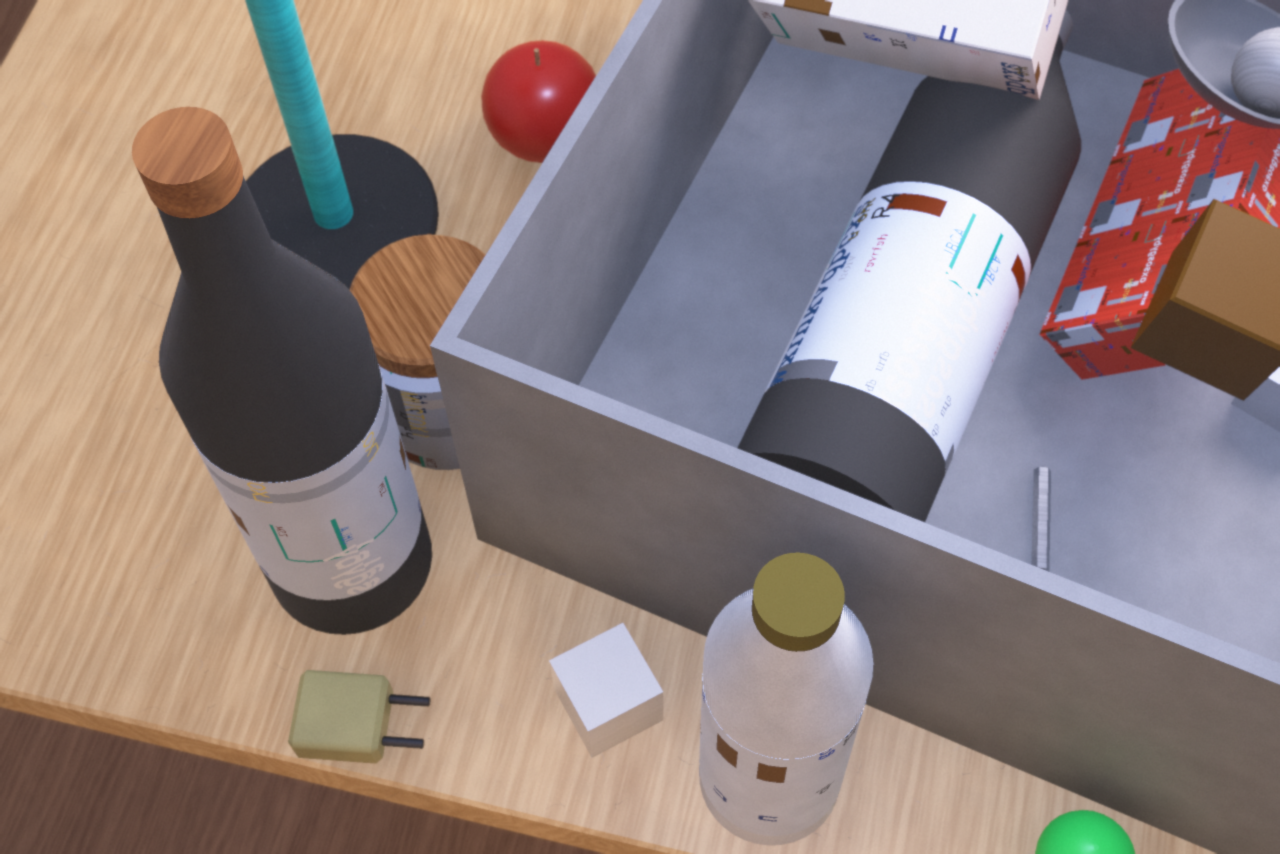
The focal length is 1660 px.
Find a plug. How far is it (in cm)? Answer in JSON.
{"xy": [347, 717], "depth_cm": 71.2}
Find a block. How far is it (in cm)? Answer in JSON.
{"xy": [607, 690], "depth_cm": 69.8}
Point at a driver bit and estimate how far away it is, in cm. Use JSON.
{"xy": [1041, 518], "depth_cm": 76.1}
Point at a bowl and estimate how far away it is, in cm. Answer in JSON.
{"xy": [1216, 49], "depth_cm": 77.5}
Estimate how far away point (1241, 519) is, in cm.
76.7
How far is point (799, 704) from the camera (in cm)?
57.1
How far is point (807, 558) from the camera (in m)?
0.551
